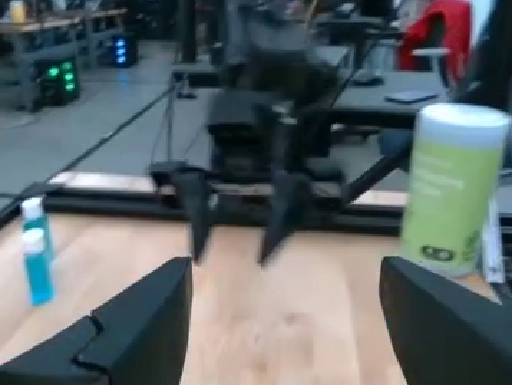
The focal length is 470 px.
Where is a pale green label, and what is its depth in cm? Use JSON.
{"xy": [453, 171], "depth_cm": 57.4}
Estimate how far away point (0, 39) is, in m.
4.938
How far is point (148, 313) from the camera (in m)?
0.075
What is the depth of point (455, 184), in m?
0.578
